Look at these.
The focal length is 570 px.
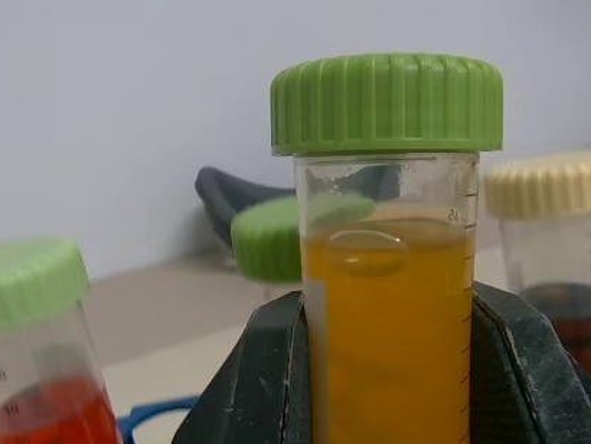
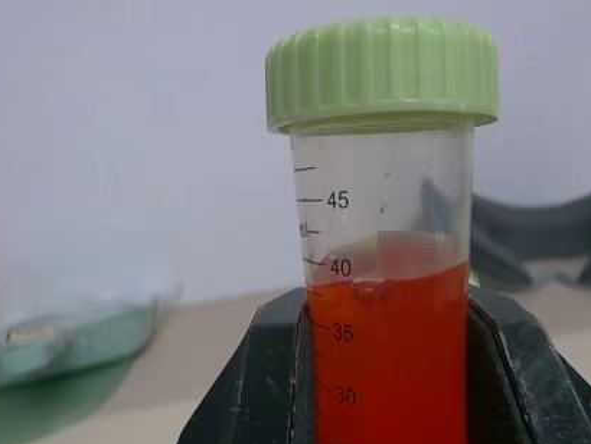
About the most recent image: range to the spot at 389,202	75 mm
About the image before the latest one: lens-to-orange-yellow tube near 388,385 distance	78 mm
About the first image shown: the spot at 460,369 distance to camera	81 mm
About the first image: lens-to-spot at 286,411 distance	66 mm
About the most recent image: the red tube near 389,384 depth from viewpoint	78 mm
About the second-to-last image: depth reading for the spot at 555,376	68 mm
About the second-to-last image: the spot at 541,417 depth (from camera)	62 mm
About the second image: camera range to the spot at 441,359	78 mm
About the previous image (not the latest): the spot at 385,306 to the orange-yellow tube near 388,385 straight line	11 mm
